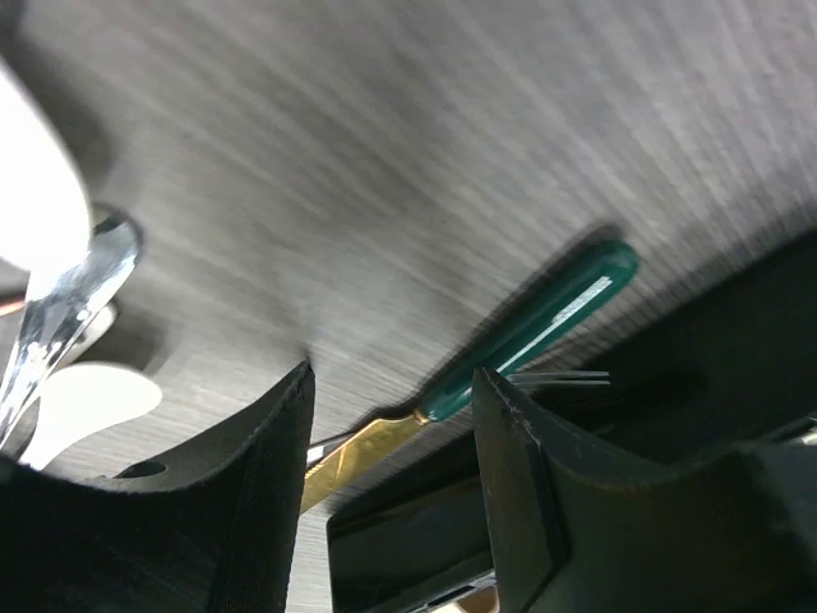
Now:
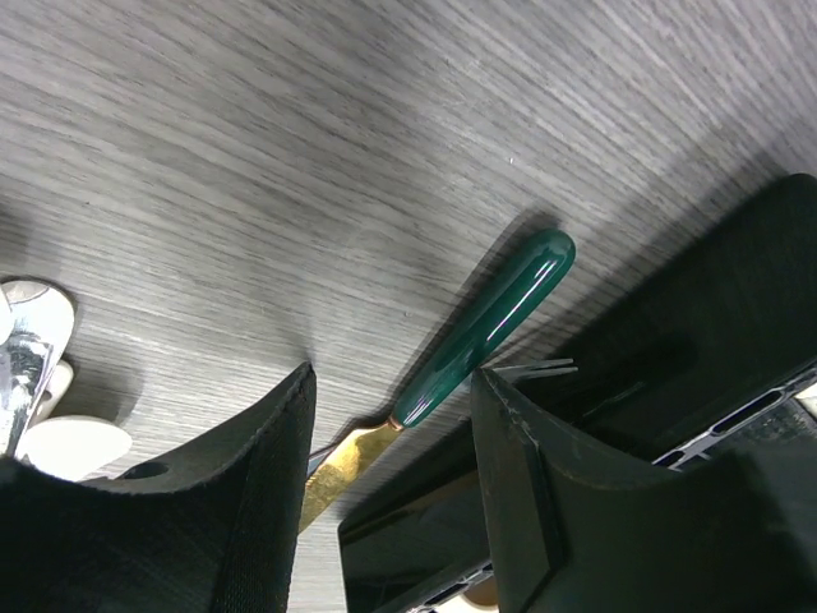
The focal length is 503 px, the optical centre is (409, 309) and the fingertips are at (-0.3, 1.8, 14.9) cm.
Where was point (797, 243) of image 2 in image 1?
out of view
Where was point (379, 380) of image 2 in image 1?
[414, 370]
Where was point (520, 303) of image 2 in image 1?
[574, 310]
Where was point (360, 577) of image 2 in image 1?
[349, 578]
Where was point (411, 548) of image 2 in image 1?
[412, 548]
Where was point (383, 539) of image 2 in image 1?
[381, 537]
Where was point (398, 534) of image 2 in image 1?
[398, 533]
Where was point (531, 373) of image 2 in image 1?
[558, 382]
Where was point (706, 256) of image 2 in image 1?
[737, 292]
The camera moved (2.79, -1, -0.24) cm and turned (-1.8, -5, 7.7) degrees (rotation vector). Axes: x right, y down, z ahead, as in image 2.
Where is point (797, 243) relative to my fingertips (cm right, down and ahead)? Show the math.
In image 1: out of view, so can't triangulate
Depth by eye ≈ 13.0 cm
Right of the camera ≈ 10.2 cm
Down from the camera ≈ -1.7 cm
Offset = (right, down, depth) − fingertips = (10.2, -1.7, 13.0) − (-0.3, 1.8, 14.9) = (10.5, -3.5, -1.9) cm
If I closed now, would that point be between the fingertips? no
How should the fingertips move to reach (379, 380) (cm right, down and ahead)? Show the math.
In image 1: (414, 370)
Lens distortion: small
With the camera's turn undone = (414, 370) rotated by (1.8, 5, -7.7) degrees = (465, 350)
Disparity in x = 465 − 379 = 86 px
Pixels from centre = 465 − 409 = 56 px
Depth = (focal length × move right − pixels from centre × move ahead) / disparity = (503 × 2.79 − 56 × (-0.24)) / 86 = (1403.37 − (-13.44)) / 86 = 1416.81 / 86 = 16.5 cm
Right of the camera = (x − centre x) × depth / focal length = (379 − 409) × 16.5 / 503 = -1.0 cm
Down from the camera = (y − centre y) × depth / focal length = (380 − 309) × 16.5 / 503 = 2.3 cm
Offset = (right, down, depth) − fingertips = (-1.0, 2.3, 16.5) − (-0.3, 1.8, 14.9) = (-0.7, 0.5, 1.6) cm
If I closed now, would that point be between the fingertips? maybe
